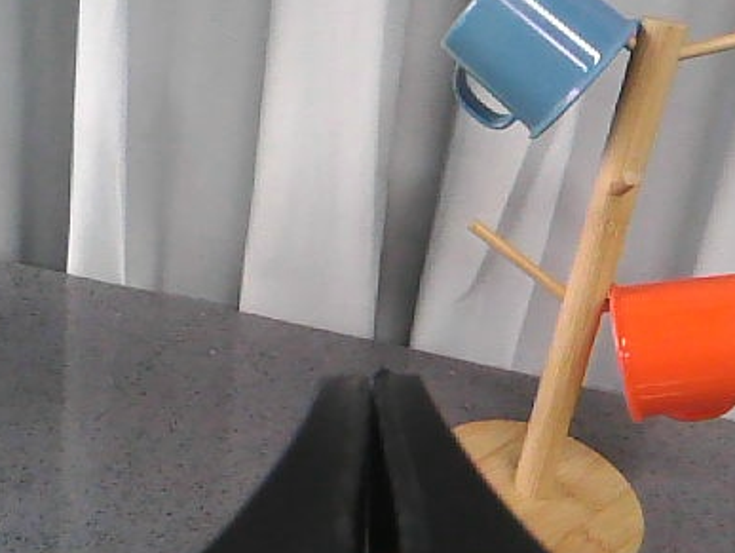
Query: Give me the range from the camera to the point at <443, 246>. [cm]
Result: 67.3 cm.
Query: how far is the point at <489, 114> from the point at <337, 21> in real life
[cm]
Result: 14.9 cm.
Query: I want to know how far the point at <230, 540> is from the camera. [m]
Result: 0.077 m.
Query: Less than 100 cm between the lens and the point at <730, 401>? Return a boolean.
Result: True
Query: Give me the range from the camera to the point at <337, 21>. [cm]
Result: 59.1 cm.
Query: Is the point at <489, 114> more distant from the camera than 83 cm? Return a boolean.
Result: False
